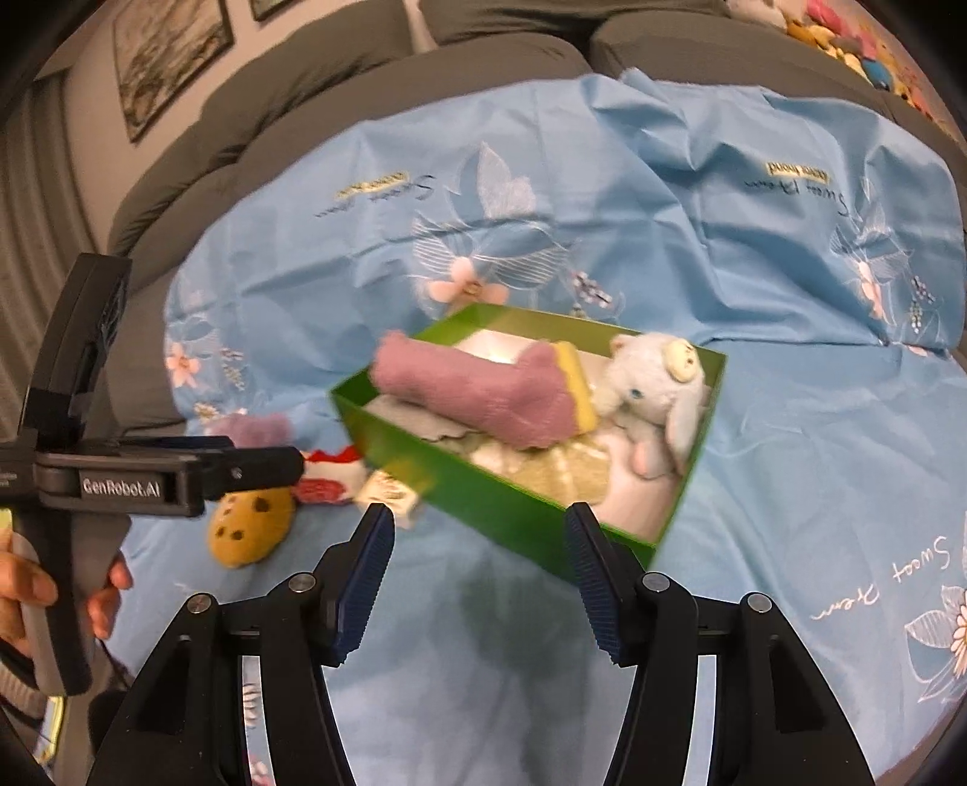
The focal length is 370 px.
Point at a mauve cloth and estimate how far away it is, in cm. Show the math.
Position in the image: (521, 402)
Edge pixels: (373, 384), (572, 398)
Apparent size = sqrt((572 - 373)^2 + (398 - 384)^2) = 199 px
Actual size ≈ 12.7 cm
Distance from the camera = focal length * actual size / apparent size = 370 * 12.7 / 199 = 23.6 cm
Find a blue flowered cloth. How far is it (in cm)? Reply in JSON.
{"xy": [394, 233], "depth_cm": 38.8}
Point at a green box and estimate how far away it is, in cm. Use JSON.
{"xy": [525, 522], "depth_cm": 19.7}
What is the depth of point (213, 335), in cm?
52.4
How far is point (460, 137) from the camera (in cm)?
33.6
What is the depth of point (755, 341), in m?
0.360
